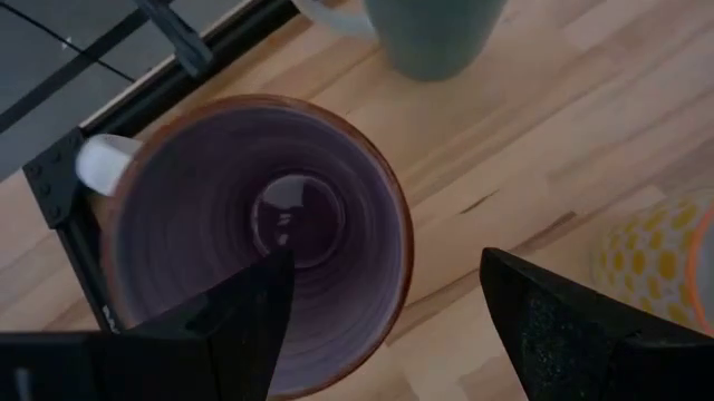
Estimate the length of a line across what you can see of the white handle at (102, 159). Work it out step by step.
Real span ~ 4.2 cm
Opposite edges: (87, 186), (117, 135)
Span in pixels = sqrt((117 - 87)**2 + (186 - 135)**2) = 59 px
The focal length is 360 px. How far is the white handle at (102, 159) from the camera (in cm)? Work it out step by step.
Depth = focal length * real span / span in pixels = 360 * 4.2 / 59 = 25.6 cm
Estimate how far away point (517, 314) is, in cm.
8.7
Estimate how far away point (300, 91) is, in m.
0.281
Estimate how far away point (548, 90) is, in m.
0.249
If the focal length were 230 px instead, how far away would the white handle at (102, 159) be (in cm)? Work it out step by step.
Depth = focal length * real span / span in pixels = 230 * 4.2 / 59 = 16.4 cm
